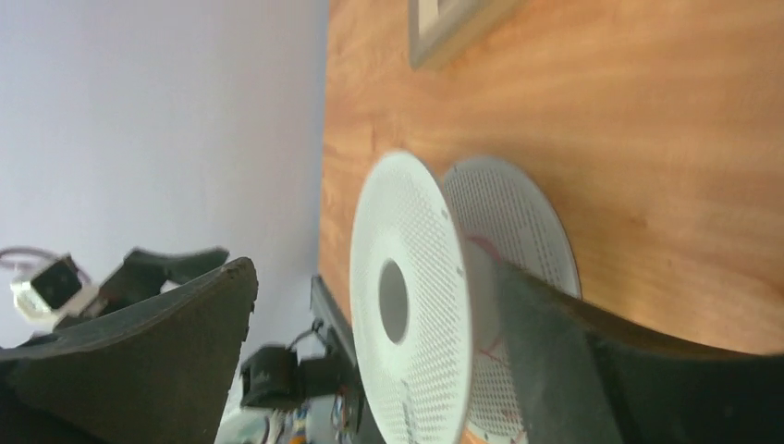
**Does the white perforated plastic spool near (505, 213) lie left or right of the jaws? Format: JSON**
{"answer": "right"}

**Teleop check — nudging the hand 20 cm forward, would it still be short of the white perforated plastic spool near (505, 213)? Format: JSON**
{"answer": false}

